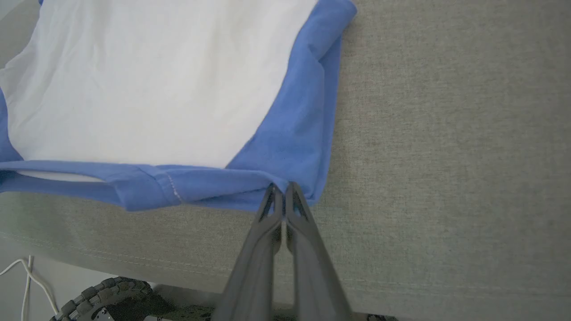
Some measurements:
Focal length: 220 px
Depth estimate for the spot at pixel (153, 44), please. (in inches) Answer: 7.7 in.
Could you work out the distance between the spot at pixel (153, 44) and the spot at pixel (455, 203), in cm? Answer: 26.4 cm.
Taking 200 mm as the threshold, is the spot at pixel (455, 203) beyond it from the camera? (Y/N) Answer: N.
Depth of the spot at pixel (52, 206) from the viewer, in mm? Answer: 219 mm.
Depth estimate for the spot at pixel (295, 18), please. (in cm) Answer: 16.5 cm.
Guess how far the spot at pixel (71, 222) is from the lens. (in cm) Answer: 21.3 cm.
